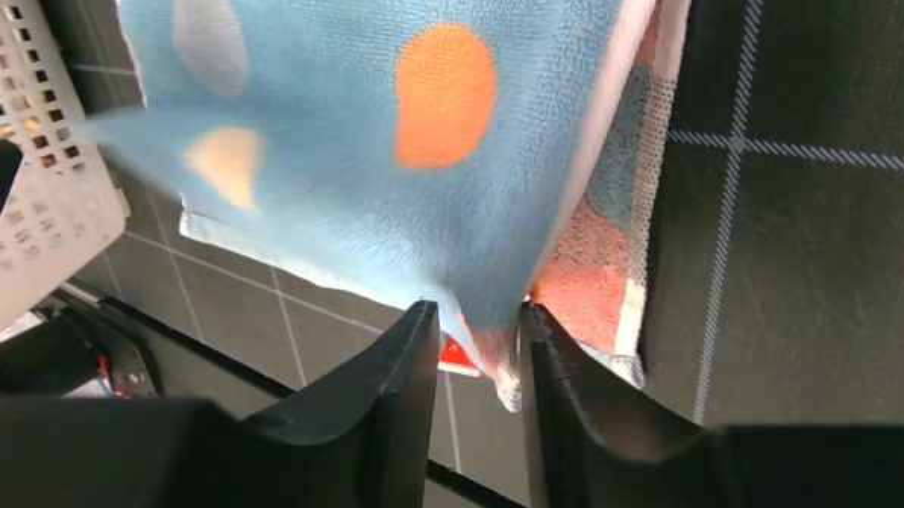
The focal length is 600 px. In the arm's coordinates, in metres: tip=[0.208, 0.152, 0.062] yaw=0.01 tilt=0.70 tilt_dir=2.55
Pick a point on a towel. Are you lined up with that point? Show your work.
Towel: at (382, 62)
Going straight down, the gripper lands at: (506, 287)
Offset right in the image ~ -0.065 m
Offset up in the image ~ 0.048 m
Image right, in the arm's axes = (cos(yaw), sin(yaw)) = (cos(0.01), sin(0.01)) = (1.000, 0.010)
Image up, in the arm's axes = (-sin(yaw), cos(yaw)) = (-0.010, 1.000)
Move = offset right * image right + offset up * image up = -0.065 * (1.000, 0.010) + 0.048 * (-0.010, 1.000) = (-0.065, 0.047) m
Goal = tip + move = (0.208, 0.152) + (-0.065, 0.047) = (0.143, 0.199) m
Distance to move = sqrt((-0.065)**2 + 0.047**2) = 0.080 m
Lined up (within 0.02 m)? 0.080 >= 0.02, so no
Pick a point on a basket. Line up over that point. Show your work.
Basket: at (65, 211)
Going straight down, the gripper lands at: (506, 287)
Offset right in the image ~ -0.289 m
Offset up in the image ~ -0.055 m (as if seen from straight overhead; perspective puts the point's pixel above the landing spot)
Image right, in the arm's axes = (cos(yaw), sin(yaw)) = (cos(0.01), sin(0.01)) = (1.000, 0.010)
Image up, in the arm's axes = (-sin(yaw), cos(yaw)) = (-0.010, 1.000)
Move = offset right * image right + offset up * image up = -0.289 * (1.000, 0.010) + (-0.055) * (-0.010, 1.000) = (-0.288, -0.058) m
Goal = tip + move = (0.208, 0.152) + (-0.288, -0.058) = (-0.080, 0.094) m
Distance to move = sqrt((-0.288)**2 + (-0.058)**2) = 0.294 m
Already lined up (within 0.02 m)? 0.294 >= 0.02, so no
